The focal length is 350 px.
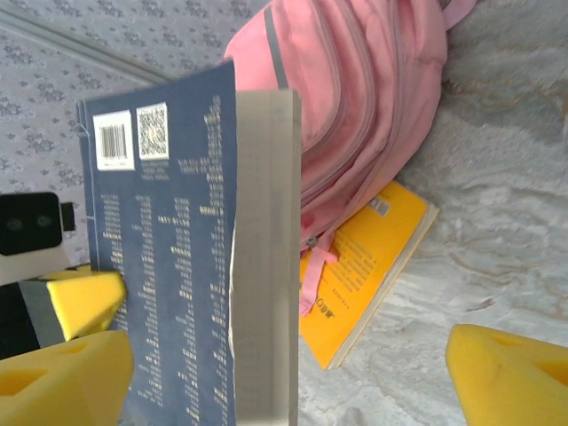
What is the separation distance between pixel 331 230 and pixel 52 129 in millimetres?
660

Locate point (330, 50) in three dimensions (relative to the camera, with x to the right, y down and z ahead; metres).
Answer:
(0.041, -0.150, 0.319)

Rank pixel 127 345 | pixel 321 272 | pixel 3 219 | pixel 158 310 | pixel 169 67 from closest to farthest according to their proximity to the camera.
pixel 127 345 < pixel 158 310 < pixel 3 219 < pixel 321 272 < pixel 169 67

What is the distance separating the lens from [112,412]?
0.085 meters

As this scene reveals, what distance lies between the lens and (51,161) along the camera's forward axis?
0.705 m

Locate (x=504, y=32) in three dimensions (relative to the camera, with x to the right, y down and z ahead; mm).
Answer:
(195, -161, 306)

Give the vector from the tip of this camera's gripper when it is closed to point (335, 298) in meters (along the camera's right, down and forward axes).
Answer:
(0.054, 0.060, 0.291)

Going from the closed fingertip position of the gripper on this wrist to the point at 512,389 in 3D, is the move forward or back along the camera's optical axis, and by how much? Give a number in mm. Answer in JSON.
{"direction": "back", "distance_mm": 25}

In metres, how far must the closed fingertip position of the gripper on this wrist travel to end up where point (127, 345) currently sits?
0.044

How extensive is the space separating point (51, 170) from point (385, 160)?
2.247ft

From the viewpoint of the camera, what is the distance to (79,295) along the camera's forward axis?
165 mm

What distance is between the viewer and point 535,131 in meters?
0.275

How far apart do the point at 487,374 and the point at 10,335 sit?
20.7cm

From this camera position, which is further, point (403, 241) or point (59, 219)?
point (403, 241)

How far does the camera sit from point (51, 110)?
0.720 meters

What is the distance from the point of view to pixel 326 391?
39.2cm

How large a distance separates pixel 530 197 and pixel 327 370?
273mm

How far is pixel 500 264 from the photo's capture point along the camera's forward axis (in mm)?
277

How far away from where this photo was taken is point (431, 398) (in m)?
0.302

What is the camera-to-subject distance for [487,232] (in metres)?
0.289

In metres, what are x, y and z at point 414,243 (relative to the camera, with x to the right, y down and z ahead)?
(0.125, 0.030, 0.334)

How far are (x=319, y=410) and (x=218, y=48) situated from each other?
0.729m

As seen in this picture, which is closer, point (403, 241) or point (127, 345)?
point (127, 345)

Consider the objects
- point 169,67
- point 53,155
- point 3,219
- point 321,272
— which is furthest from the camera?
point 169,67

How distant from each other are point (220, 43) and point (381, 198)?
0.586 m

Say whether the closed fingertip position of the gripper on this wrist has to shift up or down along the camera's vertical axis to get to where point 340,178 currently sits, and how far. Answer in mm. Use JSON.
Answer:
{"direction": "up", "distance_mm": 69}

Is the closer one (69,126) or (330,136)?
(330,136)
